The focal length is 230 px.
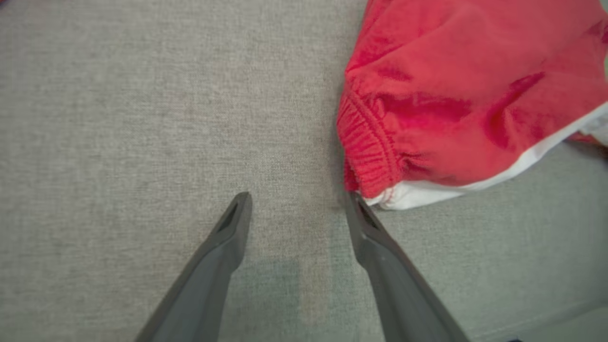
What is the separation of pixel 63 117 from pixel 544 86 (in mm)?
260

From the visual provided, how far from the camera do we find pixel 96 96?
110 mm

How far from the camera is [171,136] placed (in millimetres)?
111

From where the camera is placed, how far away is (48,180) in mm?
96

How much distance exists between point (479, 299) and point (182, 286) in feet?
0.513

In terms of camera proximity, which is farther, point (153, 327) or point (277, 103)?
point (277, 103)

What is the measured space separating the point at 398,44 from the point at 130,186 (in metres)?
0.137

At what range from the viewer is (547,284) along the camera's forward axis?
14.3 cm

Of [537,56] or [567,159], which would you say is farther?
[567,159]

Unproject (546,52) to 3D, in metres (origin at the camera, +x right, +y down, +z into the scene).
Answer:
(0.138, -0.065, 0.125)

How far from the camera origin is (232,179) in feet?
0.367

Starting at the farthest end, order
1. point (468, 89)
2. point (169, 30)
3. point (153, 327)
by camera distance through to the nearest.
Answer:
point (169, 30) → point (468, 89) → point (153, 327)

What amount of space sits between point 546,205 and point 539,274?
0.154ft

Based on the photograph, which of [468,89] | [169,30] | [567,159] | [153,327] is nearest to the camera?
[153,327]

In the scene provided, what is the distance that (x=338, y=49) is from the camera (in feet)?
0.482

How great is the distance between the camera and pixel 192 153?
11.1 cm

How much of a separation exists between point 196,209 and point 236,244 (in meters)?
0.038

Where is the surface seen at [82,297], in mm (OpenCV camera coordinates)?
(-88, 52, 89)

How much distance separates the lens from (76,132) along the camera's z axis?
0.339 feet

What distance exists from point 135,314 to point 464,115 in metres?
0.174

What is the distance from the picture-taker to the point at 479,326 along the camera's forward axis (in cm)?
12.7

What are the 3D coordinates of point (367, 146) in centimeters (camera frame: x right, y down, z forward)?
(2.6, -0.8, 9.6)

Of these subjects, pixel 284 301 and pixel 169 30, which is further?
pixel 169 30
